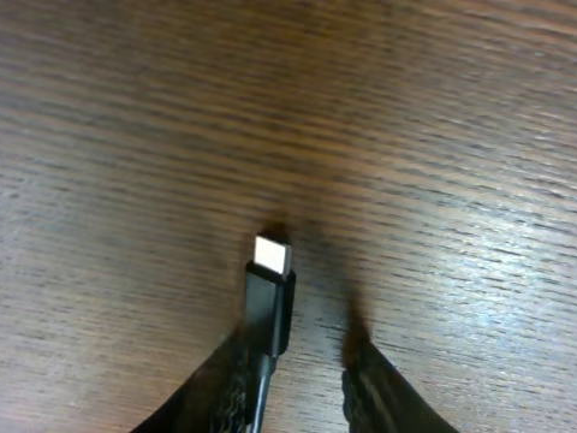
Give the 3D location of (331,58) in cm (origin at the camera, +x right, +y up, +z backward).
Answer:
(0.7, 2.6, -6.3)

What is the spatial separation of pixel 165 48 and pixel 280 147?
2.5 cm

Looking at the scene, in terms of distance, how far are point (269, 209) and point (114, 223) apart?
0.033 m

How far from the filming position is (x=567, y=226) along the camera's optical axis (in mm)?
75

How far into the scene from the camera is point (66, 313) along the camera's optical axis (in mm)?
99

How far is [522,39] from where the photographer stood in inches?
2.32

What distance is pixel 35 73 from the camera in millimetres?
68

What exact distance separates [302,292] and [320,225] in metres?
0.018

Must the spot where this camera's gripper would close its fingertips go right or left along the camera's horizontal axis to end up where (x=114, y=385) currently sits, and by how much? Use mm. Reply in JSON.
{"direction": "left", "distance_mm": 52}

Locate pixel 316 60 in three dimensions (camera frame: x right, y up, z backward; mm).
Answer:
(5, 25, -63)

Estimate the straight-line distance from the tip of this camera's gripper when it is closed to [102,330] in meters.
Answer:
0.051

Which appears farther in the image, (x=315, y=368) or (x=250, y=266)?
(x=315, y=368)

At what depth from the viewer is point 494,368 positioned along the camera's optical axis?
3.82 inches

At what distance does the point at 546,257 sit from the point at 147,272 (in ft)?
0.284

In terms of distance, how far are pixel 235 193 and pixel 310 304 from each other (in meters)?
0.033

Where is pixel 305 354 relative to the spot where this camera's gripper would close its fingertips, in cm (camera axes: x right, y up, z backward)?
(0.2, -0.1, -0.5)

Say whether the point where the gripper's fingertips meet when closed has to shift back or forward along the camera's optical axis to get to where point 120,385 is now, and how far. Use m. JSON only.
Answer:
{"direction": "forward", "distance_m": 0.017}

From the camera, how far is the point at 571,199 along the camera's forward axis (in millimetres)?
72

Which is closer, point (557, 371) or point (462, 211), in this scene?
point (462, 211)

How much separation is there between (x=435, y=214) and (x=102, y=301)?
7.9 cm

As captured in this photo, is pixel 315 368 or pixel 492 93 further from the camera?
pixel 315 368

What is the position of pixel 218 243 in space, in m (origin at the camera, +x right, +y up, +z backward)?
(-0.015, -0.006, -0.084)

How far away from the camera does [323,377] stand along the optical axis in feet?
0.341

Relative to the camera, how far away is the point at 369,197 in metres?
0.075

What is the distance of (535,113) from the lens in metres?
0.065
